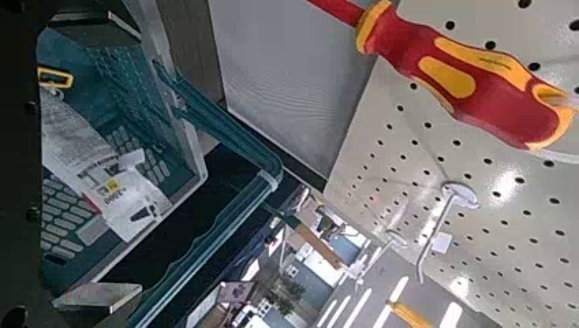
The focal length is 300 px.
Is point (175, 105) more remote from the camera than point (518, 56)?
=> Yes.
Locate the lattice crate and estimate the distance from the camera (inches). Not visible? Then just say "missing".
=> (178, 116), 10.3 inches
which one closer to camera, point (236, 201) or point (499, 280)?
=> point (236, 201)
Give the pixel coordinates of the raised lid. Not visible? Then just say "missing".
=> missing
